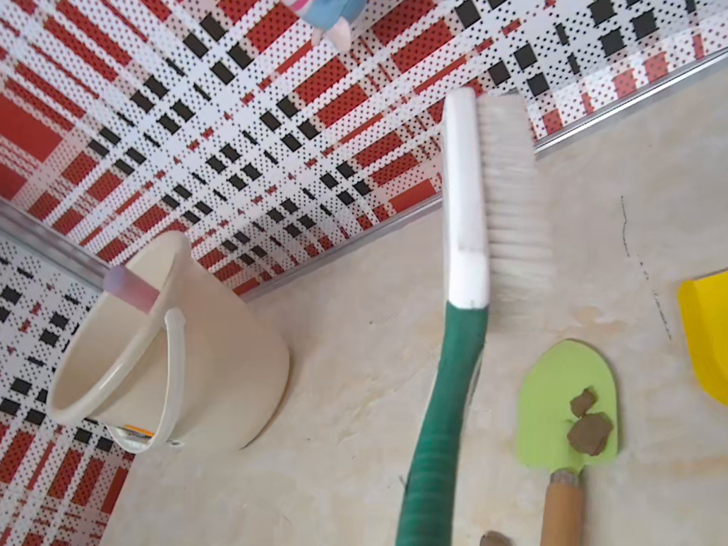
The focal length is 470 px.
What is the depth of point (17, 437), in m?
0.67
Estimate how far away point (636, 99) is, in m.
0.48
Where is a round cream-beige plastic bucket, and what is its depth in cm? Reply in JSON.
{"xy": [176, 373], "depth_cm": 44.4}
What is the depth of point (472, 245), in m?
0.12
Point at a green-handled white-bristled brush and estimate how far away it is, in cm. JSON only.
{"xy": [500, 258], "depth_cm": 12.6}
